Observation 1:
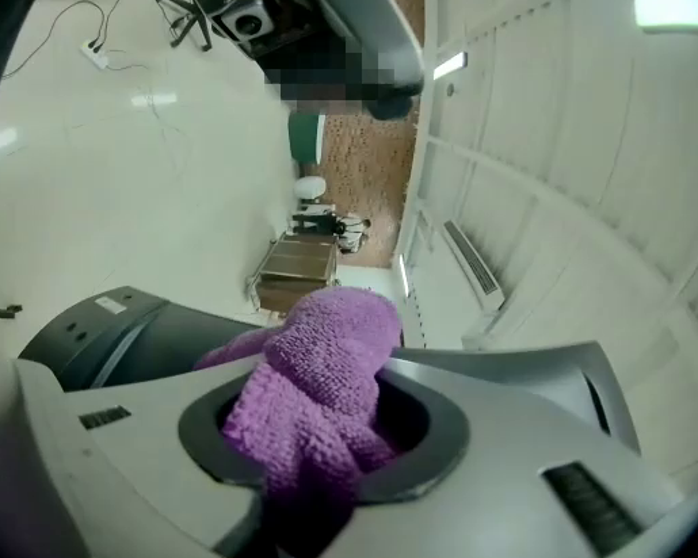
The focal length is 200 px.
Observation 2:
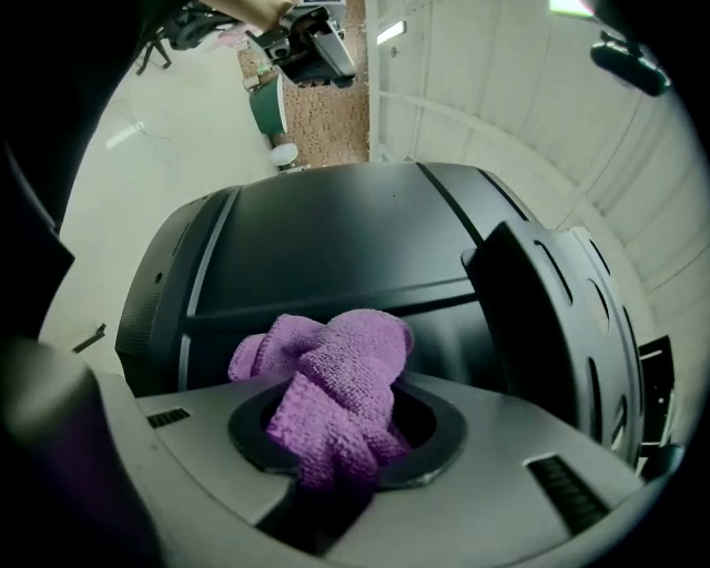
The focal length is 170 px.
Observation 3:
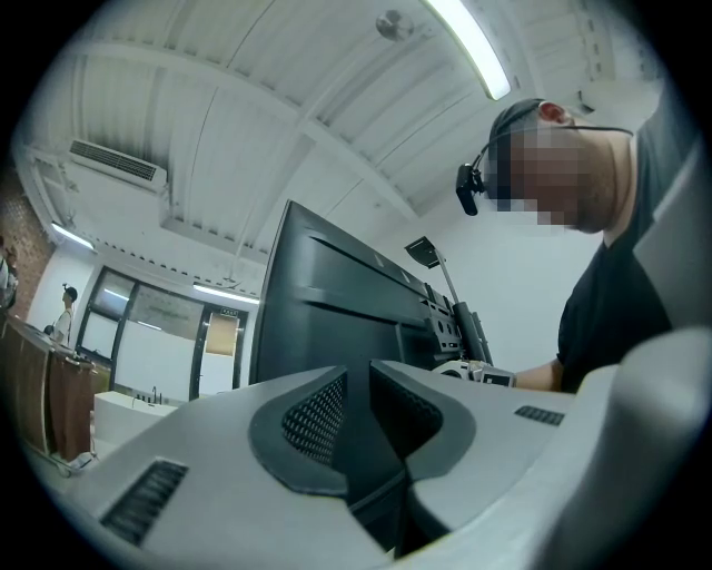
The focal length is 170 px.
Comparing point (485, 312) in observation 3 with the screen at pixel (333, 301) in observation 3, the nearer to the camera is the screen at pixel (333, 301) in observation 3.
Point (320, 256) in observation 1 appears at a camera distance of 8.7 feet.
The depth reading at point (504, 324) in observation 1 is 5.8 feet.
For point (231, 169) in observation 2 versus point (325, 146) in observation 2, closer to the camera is point (231, 169) in observation 2.
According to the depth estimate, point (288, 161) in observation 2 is 10.4 feet from the camera.
